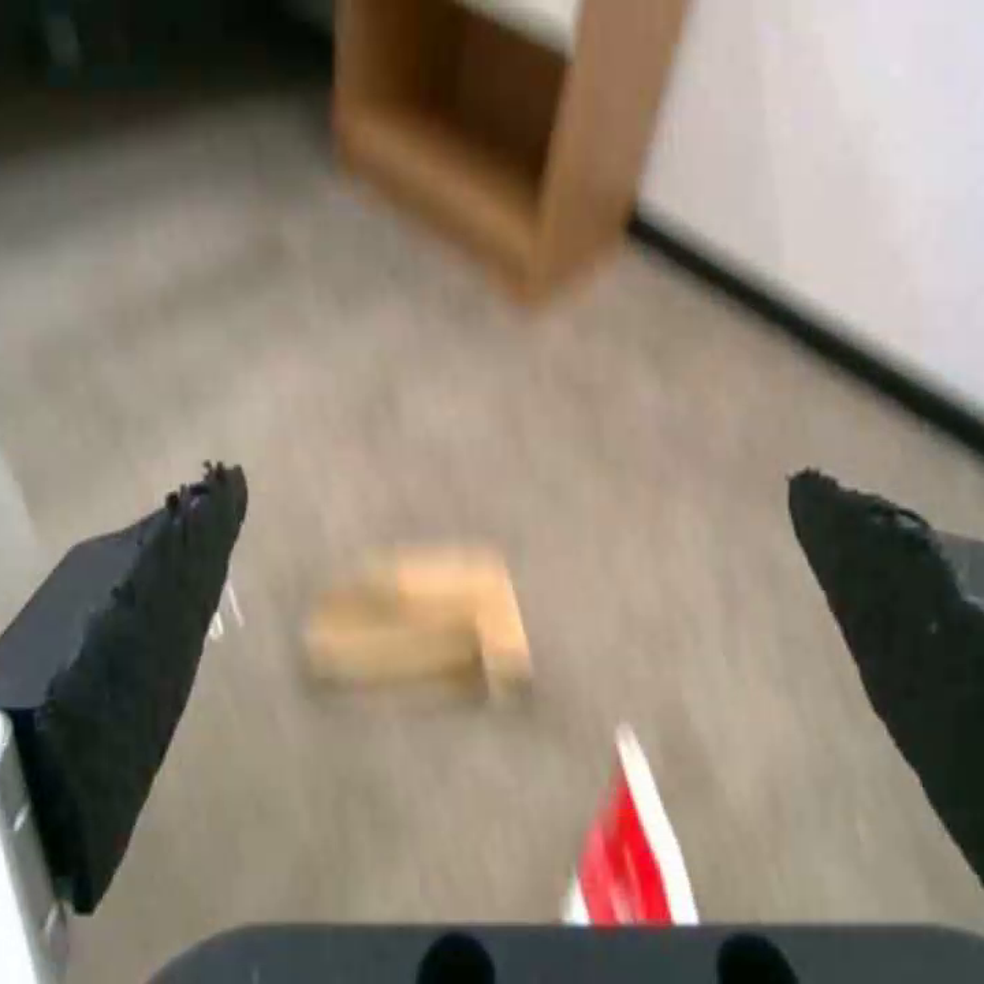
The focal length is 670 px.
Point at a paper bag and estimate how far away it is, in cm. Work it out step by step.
Pixel: (422, 629)
Edge pixels: (310, 607), (523, 622)
Apparent span = √((523 - 310)² + (622 - 607)²) = 214 px
Physical span ≈ 19.2 cm
Depth = focal length × physical span / apparent span = 670 × 19.2 / 214 = 60.1 cm
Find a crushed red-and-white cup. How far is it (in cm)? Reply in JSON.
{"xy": [629, 846], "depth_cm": 45.3}
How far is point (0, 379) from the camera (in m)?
0.687
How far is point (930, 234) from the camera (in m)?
0.909
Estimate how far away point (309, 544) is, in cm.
63.8
